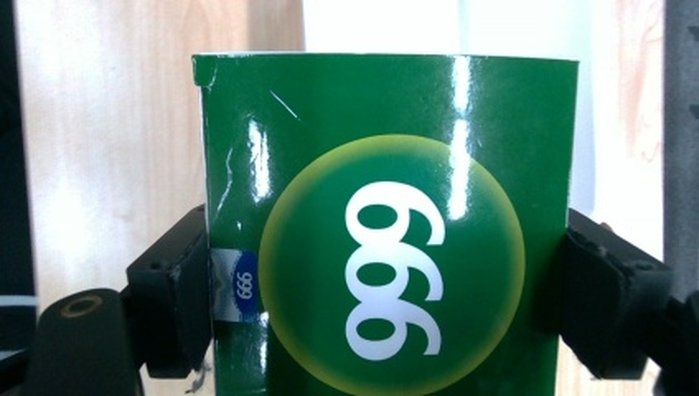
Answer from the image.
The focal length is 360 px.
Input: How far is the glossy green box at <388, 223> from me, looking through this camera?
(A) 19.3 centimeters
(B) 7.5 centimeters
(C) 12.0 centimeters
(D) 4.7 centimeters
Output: B
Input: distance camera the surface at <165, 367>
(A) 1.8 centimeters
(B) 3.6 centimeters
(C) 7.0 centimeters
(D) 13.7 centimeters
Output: C
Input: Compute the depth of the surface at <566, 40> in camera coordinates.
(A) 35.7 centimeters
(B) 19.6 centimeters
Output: A
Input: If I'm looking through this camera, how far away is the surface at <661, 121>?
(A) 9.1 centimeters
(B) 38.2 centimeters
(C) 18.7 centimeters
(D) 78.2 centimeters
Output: B
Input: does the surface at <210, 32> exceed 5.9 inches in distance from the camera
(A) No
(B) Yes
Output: B
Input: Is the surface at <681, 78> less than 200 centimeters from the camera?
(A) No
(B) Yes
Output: B
